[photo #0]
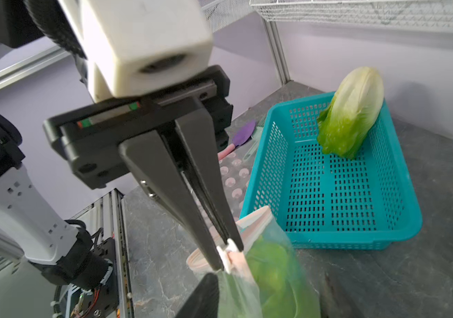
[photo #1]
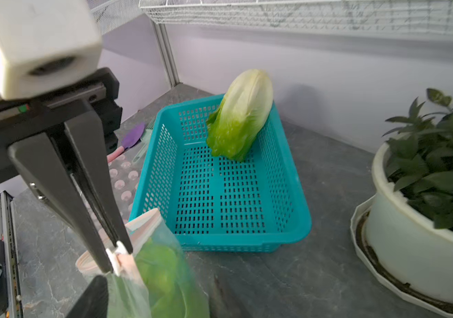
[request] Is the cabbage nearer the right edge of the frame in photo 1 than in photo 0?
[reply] No
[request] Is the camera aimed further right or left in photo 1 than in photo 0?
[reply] Right
